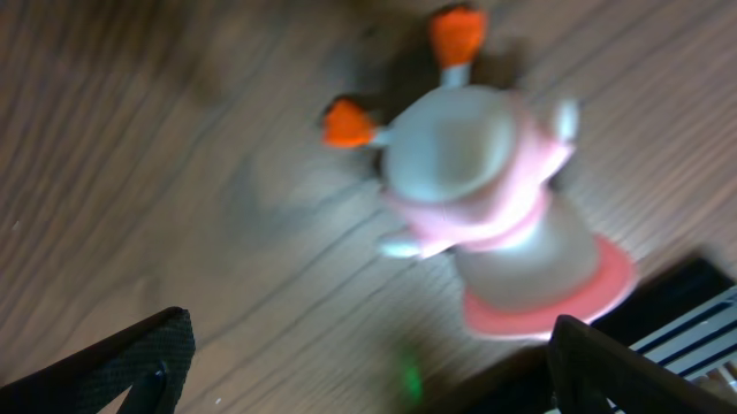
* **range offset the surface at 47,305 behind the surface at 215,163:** 3.2 centimetres
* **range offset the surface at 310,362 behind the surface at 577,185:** 5.0 centimetres
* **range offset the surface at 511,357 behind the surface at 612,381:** 15.2 centimetres
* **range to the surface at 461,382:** 23.3 centimetres
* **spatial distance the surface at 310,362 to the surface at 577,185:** 16.8 centimetres
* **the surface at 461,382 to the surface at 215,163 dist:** 19.4 centimetres
